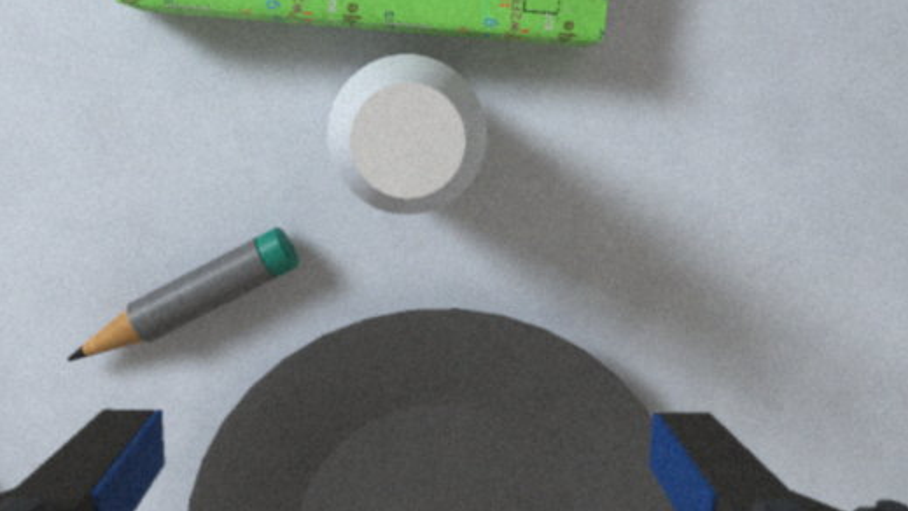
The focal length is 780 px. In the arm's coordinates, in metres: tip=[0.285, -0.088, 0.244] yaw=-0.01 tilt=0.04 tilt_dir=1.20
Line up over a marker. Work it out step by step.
Marker: pixel (196, 293)
Spot straight below the gripper: (407, 249)
Error right in the picture ≈ -0.084 m
Error up in the picture ≈ -0.014 m
Picture right, in the arm's axes = (cos(yaw), sin(yaw)) = (cos(-0.01), sin(-0.01)) = (1.000, -0.010)
Picture up, in the arm's axes = (-sin(yaw), cos(yaw)) = (0.010, 1.000)
Move = error right × picture right + error up × picture up = -0.084 × (1.000, -0.010) + (-0.014) × (0.010, 1.000) = (-0.084, -0.013) m
Goal = tip + move = (0.285, -0.088) + (-0.084, -0.013) = (0.201, -0.101) m
Length of the move = √((-0.084)² + (-0.013)²) = 0.085 m
Lined up before the move (within 0.02 m)? 0.085 ≥ 0.02, so no
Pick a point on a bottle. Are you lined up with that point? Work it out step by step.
Bottle: pixel (406, 133)
Spot straight below the gripper: (407, 249)
Error right in the picture ≈ -0.002 m
Error up in the picture ≈ 0.053 m
Picture right, in the arm's axes = (cos(yaw), sin(yaw)) = (cos(-0.01), sin(-0.01)) = (1.000, -0.010)
Picture up, in the arm's axes = (-sin(yaw), cos(yaw)) = (0.010, 1.000)
Move = error right × picture right + error up × picture up = -0.002 × (1.000, -0.010) + 0.053 × (0.010, 1.000) = (-0.001, 0.053) m
Goal = tip + move = (0.285, -0.088) + (-0.001, 0.053) = (0.284, -0.035) m
Length of the move = √((-0.001)² + 0.053²) = 0.053 m
Lined up (within 0.02 m)? 0.053 ≥ 0.02, so no
